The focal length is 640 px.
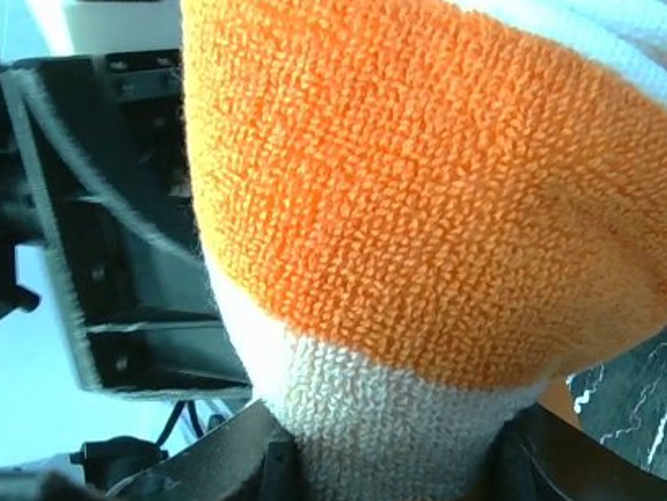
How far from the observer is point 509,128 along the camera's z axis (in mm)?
74

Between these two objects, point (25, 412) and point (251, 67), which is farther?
point (25, 412)

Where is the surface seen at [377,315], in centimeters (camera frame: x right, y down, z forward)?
(0.6, 0.8, 8.3)

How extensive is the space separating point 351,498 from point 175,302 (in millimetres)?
114

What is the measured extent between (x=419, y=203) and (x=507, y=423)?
0.040 metres

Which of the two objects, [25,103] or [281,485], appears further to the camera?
[25,103]

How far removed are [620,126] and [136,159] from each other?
147 millimetres

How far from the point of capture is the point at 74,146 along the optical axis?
17.7 centimetres

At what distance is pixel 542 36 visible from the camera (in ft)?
0.240

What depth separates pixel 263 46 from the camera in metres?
0.078

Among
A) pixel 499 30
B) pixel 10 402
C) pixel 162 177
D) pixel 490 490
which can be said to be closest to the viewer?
pixel 499 30

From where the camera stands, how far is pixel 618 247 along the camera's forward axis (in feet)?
0.265

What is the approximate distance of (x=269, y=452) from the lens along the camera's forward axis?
0.087 metres

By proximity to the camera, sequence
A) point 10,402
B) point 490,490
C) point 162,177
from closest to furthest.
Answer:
point 490,490, point 162,177, point 10,402

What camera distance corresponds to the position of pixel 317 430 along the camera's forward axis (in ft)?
0.306

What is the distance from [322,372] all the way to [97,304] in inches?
5.04

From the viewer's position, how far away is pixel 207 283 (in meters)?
0.186

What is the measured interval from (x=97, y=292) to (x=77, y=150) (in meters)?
0.044

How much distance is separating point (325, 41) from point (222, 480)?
0.053 meters

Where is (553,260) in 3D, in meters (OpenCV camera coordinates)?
(0.028, 0.001, 0.079)

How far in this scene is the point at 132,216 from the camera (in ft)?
0.590

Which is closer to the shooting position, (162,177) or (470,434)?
(470,434)

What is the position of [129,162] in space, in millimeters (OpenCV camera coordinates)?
(-57, -25, 188)
